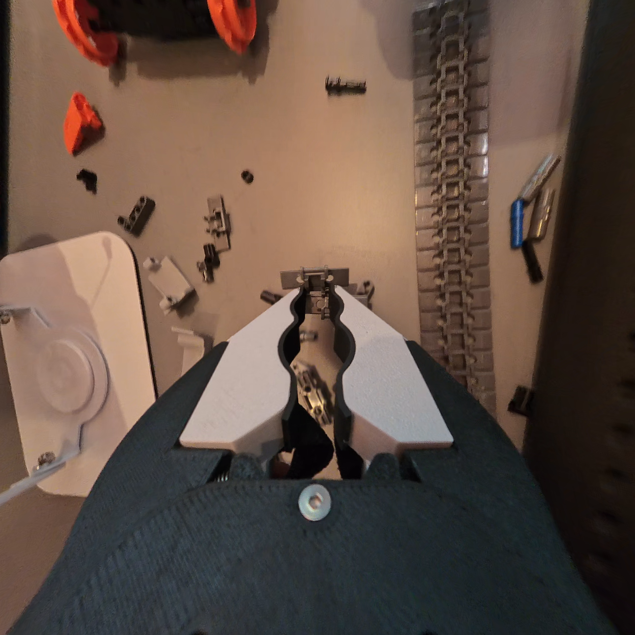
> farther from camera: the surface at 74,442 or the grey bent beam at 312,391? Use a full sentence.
Looking at the surface at 74,442 and the grey bent beam at 312,391, the one further back is the surface at 74,442.
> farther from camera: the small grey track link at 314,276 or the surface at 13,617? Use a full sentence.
Looking at the small grey track link at 314,276 and the surface at 13,617, the one further back is the surface at 13,617.
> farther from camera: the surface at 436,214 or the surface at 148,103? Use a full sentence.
Looking at the surface at 436,214 and the surface at 148,103, the one further back is the surface at 148,103.
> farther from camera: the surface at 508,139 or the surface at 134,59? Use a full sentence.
Looking at the surface at 508,139 and the surface at 134,59, the one further back is the surface at 134,59.
